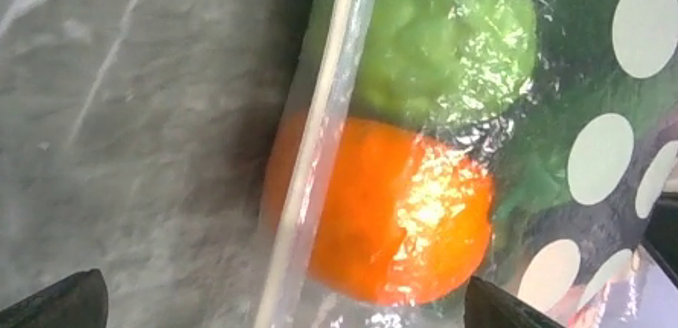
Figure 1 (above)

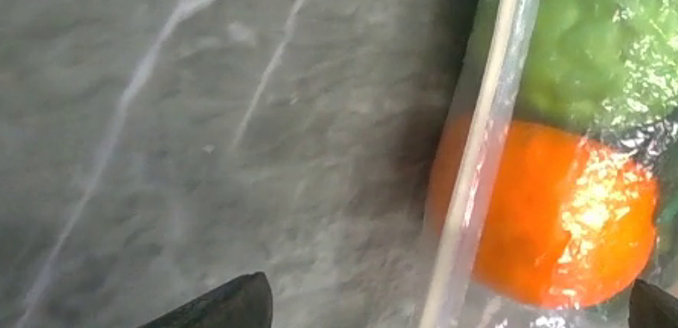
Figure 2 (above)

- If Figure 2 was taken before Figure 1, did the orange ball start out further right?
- Yes
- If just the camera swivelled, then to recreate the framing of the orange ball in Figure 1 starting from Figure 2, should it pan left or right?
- Right
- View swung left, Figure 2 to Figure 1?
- No
